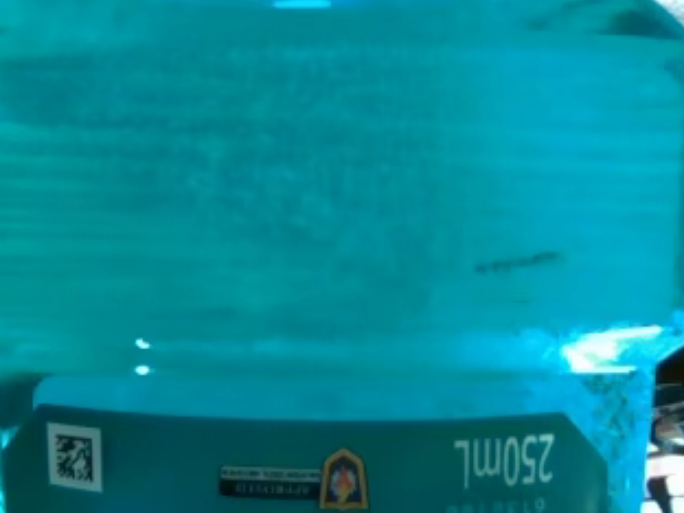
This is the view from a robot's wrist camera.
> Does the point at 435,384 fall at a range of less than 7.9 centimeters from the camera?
yes
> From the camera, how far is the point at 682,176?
6.7 centimeters
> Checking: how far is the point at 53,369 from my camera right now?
6.4 centimeters
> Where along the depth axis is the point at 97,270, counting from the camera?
6.3 centimeters
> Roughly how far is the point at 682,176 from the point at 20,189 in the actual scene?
6.1 centimeters
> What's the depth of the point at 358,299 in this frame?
6.1 centimeters
